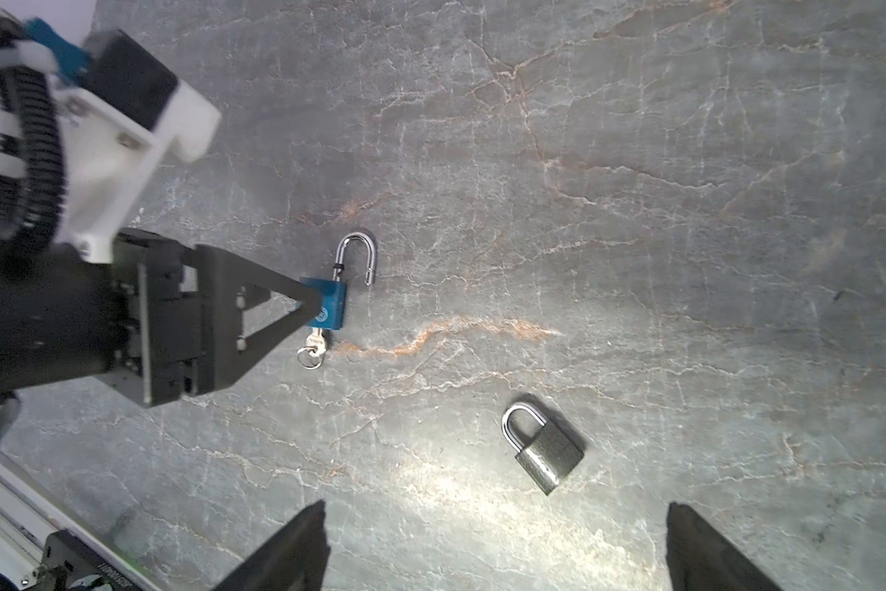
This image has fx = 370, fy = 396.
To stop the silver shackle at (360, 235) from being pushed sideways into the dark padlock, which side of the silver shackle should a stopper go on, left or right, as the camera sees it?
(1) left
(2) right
(2)
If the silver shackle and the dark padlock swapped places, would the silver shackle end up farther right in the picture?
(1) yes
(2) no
(1)
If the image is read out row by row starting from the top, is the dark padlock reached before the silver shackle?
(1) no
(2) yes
(1)
